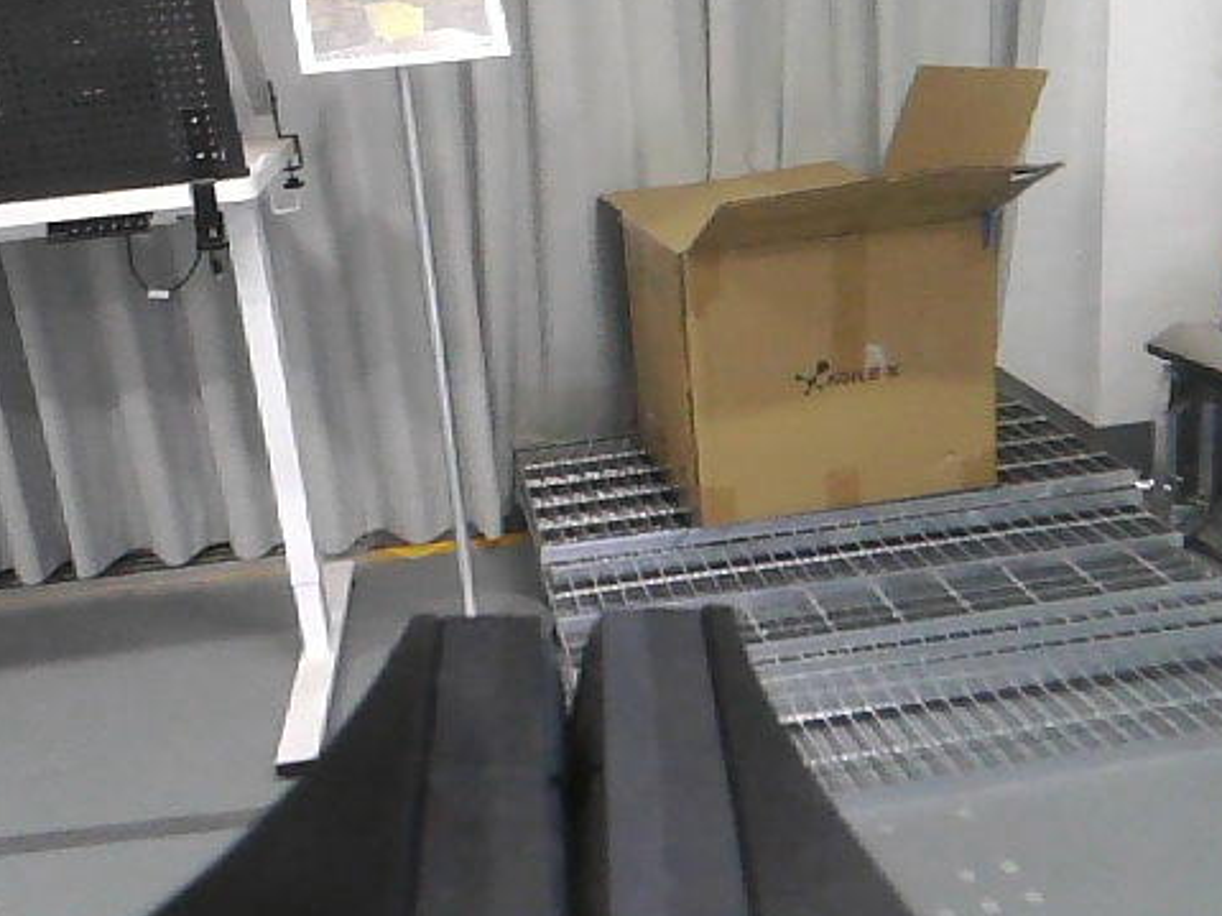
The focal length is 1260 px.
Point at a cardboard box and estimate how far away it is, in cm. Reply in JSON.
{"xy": [815, 325], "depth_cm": 194.1}
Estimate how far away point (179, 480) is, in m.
2.490
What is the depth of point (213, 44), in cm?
160.8
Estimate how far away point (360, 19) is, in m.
1.805
